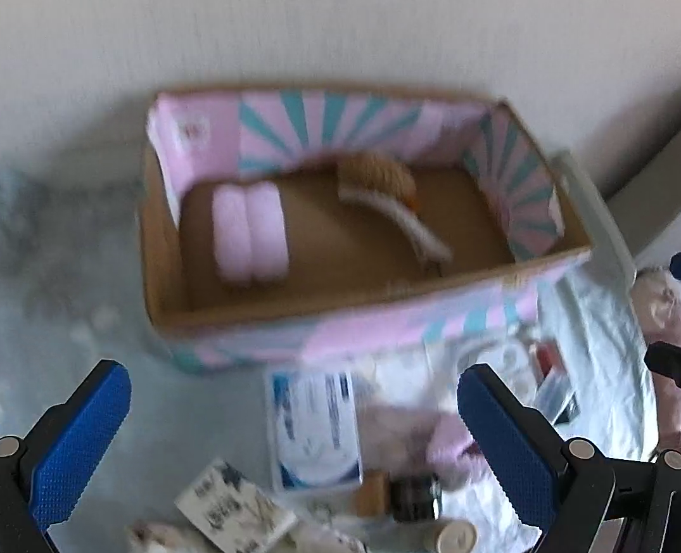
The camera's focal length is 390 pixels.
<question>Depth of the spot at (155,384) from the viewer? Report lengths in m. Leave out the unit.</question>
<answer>0.250</answer>
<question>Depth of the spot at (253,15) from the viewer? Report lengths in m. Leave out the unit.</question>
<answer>0.227</answer>
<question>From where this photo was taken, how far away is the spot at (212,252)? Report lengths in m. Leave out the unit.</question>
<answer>0.288</answer>
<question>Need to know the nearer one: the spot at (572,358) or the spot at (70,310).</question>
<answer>spot at (70,310)</answer>
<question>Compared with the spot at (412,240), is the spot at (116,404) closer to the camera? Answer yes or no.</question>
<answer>Yes</answer>
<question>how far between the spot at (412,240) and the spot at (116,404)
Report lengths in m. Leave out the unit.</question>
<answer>0.281</answer>
